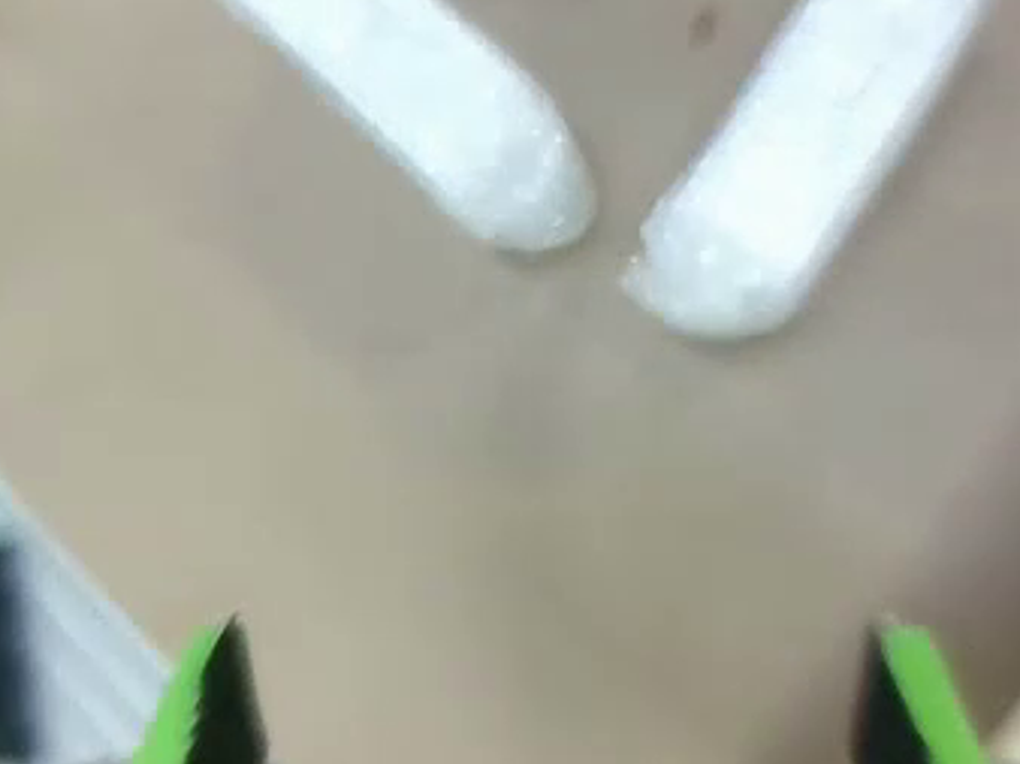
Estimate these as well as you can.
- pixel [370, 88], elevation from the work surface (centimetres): 7.7
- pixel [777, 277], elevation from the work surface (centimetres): 7.9
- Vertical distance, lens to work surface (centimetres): 42.6
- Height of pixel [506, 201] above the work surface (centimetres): 7.0
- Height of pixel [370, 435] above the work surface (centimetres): 0.0
